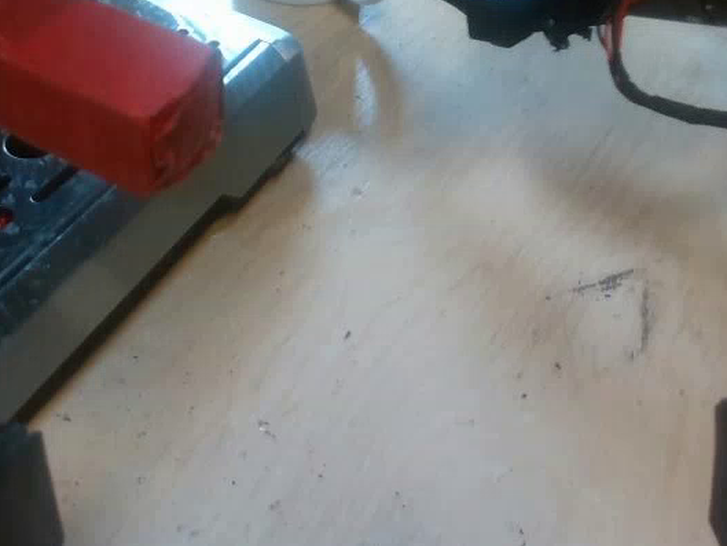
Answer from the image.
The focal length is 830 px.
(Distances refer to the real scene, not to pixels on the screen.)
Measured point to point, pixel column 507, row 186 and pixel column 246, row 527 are 208 millimetres apart.
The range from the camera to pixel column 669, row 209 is 401 millimetres.
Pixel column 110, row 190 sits 295 millimetres from the camera.
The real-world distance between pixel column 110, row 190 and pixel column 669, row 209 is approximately 258 millimetres.
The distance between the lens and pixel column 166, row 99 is 117 millimetres.
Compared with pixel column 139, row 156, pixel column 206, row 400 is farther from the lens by 189 millimetres.
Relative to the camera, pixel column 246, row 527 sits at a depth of 276 millimetres.
